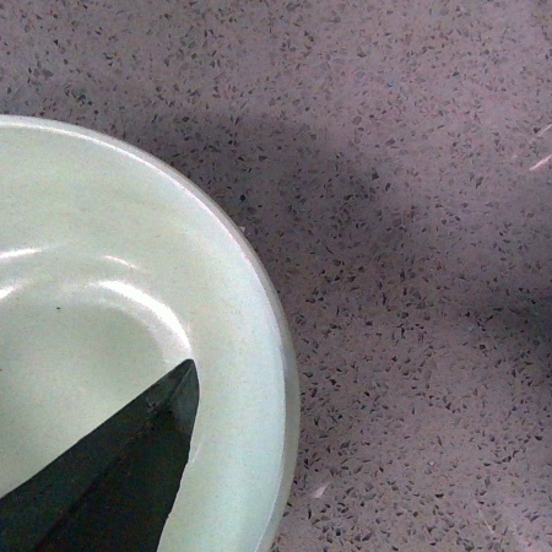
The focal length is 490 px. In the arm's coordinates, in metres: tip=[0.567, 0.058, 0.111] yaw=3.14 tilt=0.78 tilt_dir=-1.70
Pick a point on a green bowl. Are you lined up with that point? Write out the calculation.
Green bowl: pixel (103, 272)
Spot straight below the gripper: (346, 377)
Gap right in the picture ≈ -0.078 m
Gap up in the picture ≈ 0.031 m
Picture right, in the arm's axes = (cos(yaw), sin(yaw)) = (cos(3.14), sin(3.14)) = (-1.000, 0.002)
Picture up, in the arm's axes = (-sin(yaw), cos(yaw)) = (-0.002, -1.000)
Move = gap right × picture right + gap up × picture up = -0.078 × (-1.000, 0.002) + 0.031 × (-0.002, -1.000) = (0.078, -0.031) m
Target = tip + move = (0.567, 0.058) + (0.078, -0.031) = (0.645, 0.027) m
Length of the move = √(0.078² + (-0.031)²) = 0.084 m
Lined up (within 0.02 m)? 0.084 ≥ 0.02, so no
